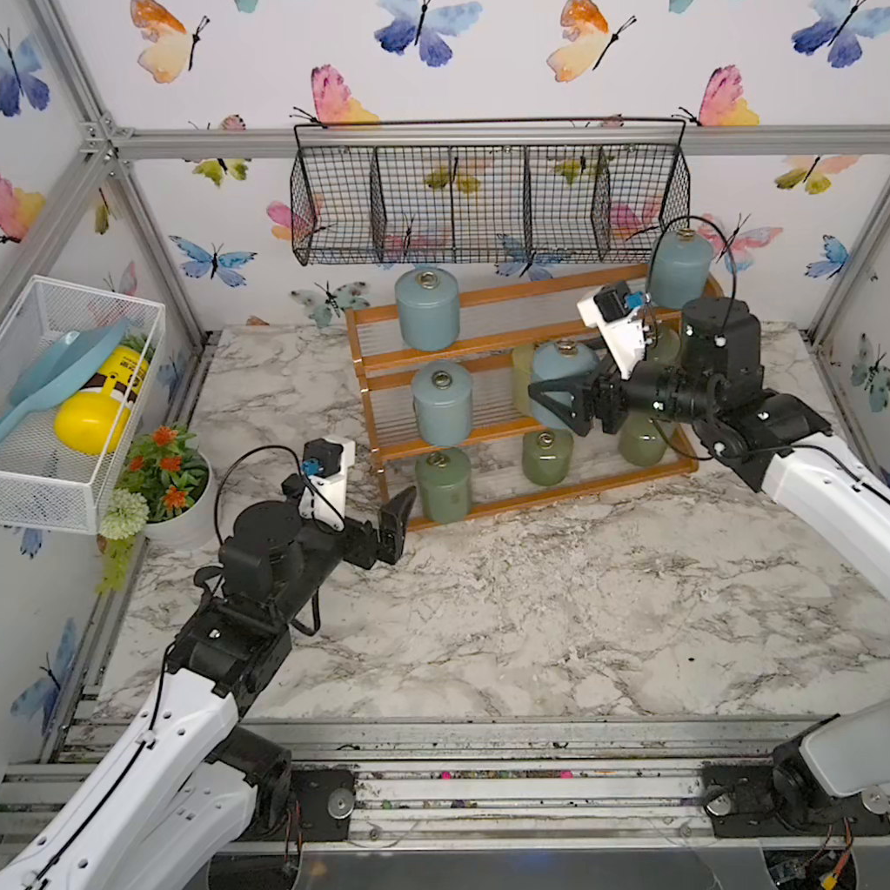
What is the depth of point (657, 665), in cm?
86.1
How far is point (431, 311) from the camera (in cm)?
77.2
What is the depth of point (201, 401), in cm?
114.7
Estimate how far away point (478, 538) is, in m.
0.973
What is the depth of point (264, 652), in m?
0.563
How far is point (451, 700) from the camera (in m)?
0.832
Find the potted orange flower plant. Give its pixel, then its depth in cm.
(163, 495), 86.4 cm
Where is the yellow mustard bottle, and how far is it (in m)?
(93, 419), 0.710 m
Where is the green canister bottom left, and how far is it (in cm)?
(444, 473), 92.1 cm
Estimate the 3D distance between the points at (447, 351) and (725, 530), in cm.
51.1
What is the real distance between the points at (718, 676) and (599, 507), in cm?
27.7
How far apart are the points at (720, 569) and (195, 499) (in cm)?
74.1
